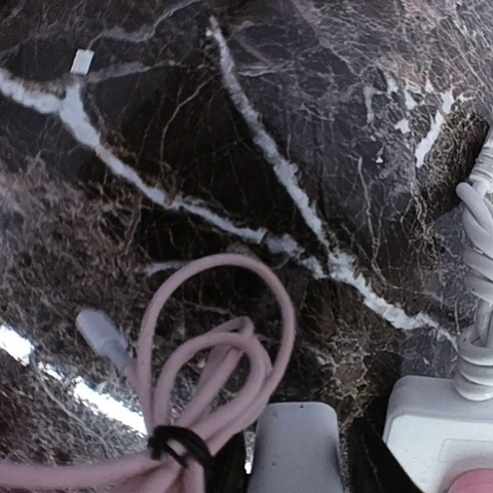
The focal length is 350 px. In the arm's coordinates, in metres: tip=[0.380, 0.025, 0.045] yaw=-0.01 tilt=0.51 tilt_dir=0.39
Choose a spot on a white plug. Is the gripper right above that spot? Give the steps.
White plug: pixel (108, 341)
Where the gripper would land: (298, 434)
Error right in the picture ≈ -0.046 m
Error up in the picture ≈ 0.028 m
Picture right, in the arm's axes = (cos(yaw), sin(yaw)) = (cos(-0.01), sin(-0.01)) = (1.000, -0.010)
Picture up, in the arm's axes = (-sin(yaw), cos(yaw)) = (0.010, 1.000)
Move = error right × picture right + error up × picture up = -0.046 × (1.000, -0.010) + 0.028 × (0.010, 1.000) = (-0.046, 0.028) m
Goal = tip + move = (0.380, 0.025) + (-0.046, 0.028) = (0.334, 0.053) m
Length of the move = √((-0.046)² + 0.028²) = 0.054 m
Lined up (within 0.02 m)? 0.054 ≥ 0.02, so no
